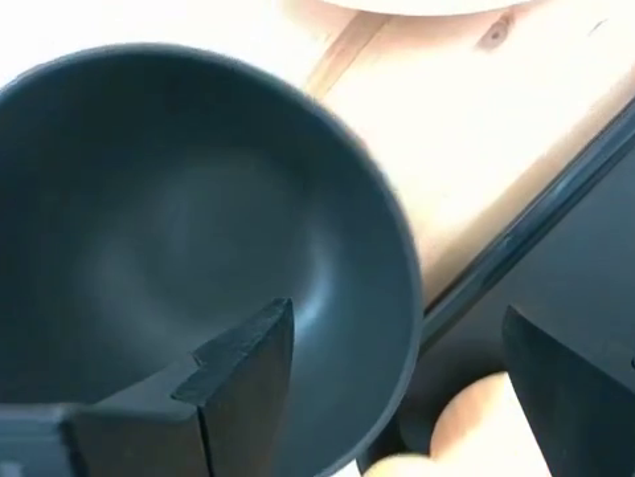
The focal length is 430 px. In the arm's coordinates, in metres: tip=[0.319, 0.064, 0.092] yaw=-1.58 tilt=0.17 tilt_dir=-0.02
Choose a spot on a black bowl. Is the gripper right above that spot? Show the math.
Black bowl: pixel (160, 198)
Where the gripper would land: (389, 280)
Error right in the image ≈ -0.094 m
Error up in the image ≈ 0.025 m
Image right, in the arm's axes = (cos(yaw), sin(yaw)) = (cos(-1.58), sin(-1.58)) = (-0.009, -1.000)
Image up, in the arm's axes = (-sin(yaw), cos(yaw)) = (1.000, -0.009)
Move = error right × image right + error up × image up = -0.094 × (-0.009, -1.000) + 0.025 × (1.000, -0.009) = (0.026, 0.094) m
New position = tip + move = (0.319, 0.064) + (0.026, 0.094) = (0.345, 0.158) m
Length of the move = √(0.026² + 0.094²) = 0.098 m
Lined up (within 0.02 m)? 0.098 ≥ 0.02, so no
